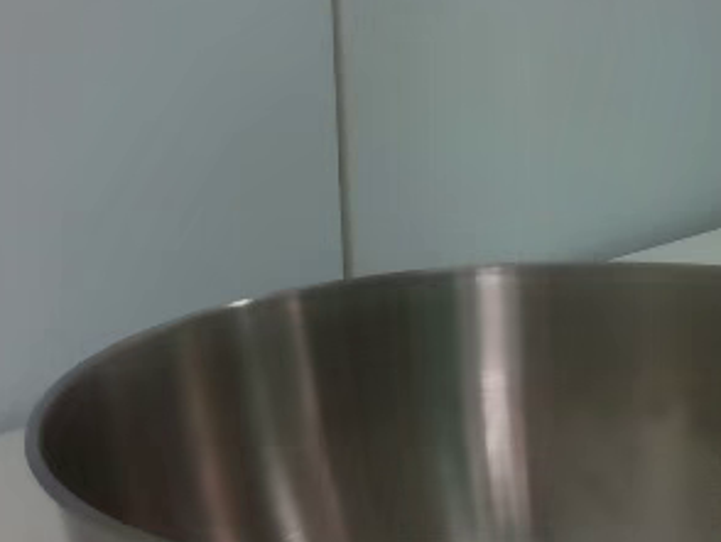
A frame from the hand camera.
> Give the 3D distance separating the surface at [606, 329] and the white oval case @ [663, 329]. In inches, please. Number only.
White oval case not visible
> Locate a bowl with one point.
[594, 516]
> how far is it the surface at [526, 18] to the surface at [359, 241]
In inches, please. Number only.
6.2
